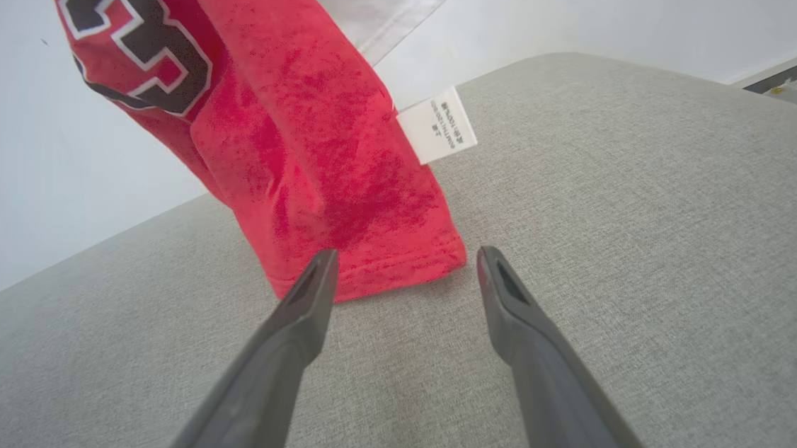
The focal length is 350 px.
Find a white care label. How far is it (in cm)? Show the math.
Location: (437, 124)
Endpoints: (409, 140), (467, 114)
Apparent size = sqrt((467 - 409)**2 + (140 - 114)**2) = 64 px
Real size ~ 2.9 cm
Distance from the camera = focal length * real size / apparent size = 350 * 2.9 / 64 = 15.9 cm
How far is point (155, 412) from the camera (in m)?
0.187
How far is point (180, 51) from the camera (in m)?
0.158
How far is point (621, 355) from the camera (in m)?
0.152
